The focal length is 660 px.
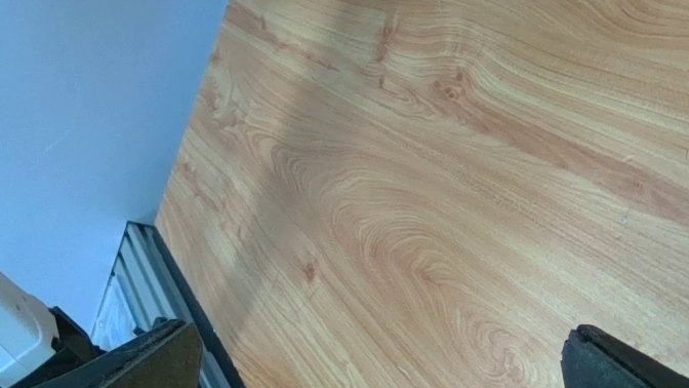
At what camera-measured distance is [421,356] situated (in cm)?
36.2

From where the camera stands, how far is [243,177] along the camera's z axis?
60.6 cm

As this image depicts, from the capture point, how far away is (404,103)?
429 millimetres

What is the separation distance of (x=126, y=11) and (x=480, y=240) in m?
0.539

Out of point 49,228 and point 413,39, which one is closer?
point 413,39

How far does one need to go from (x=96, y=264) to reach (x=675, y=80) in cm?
77.1

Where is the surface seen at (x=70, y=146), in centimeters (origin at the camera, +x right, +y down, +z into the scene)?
(-31.6, -5.3, 78.9)

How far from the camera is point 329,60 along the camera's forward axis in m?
0.521

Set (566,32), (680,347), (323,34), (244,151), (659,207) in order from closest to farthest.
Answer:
(680,347) → (659,207) → (566,32) → (323,34) → (244,151)

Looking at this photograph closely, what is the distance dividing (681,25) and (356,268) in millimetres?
236

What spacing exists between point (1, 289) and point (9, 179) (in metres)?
0.333

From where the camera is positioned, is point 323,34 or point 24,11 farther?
point 24,11

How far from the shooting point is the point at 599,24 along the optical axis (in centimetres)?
31.4

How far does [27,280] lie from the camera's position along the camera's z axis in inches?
33.47

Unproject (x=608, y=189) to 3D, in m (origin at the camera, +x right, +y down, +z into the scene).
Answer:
(0.117, -0.002, 0.287)

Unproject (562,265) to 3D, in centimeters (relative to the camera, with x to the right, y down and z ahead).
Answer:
(10.1, 3.3, 29.8)

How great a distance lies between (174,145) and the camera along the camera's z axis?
2.719 feet

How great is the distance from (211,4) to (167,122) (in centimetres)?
14.9

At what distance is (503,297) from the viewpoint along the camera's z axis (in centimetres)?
32.2

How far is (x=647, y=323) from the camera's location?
257mm

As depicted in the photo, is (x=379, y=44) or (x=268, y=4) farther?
(x=268, y=4)

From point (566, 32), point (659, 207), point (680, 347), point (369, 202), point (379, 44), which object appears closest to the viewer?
point (680, 347)

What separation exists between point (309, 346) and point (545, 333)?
205 millimetres
